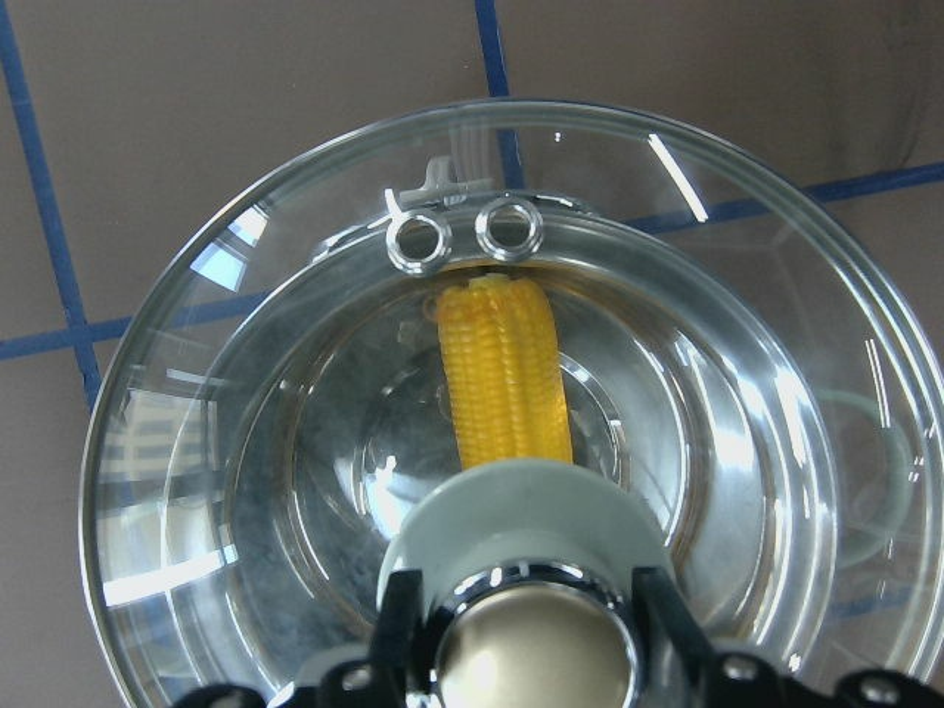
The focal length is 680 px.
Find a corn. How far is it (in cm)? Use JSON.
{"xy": [496, 323], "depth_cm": 26.7}
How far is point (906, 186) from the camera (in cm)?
36.1
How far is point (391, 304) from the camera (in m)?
0.259
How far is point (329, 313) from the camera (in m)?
0.237
